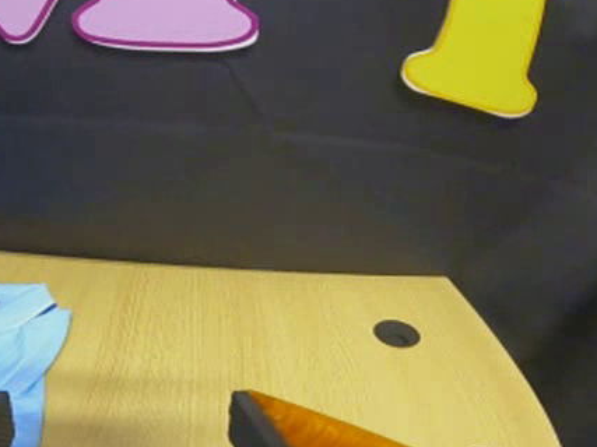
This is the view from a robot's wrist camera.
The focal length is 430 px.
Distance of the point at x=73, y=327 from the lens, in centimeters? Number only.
36.3
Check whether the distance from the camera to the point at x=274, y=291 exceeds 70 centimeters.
no
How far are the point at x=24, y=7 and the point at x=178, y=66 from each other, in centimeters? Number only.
14.9
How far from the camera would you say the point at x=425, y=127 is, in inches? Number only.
17.5
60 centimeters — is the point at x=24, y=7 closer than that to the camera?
yes
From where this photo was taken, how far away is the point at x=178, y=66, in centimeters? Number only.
34.0
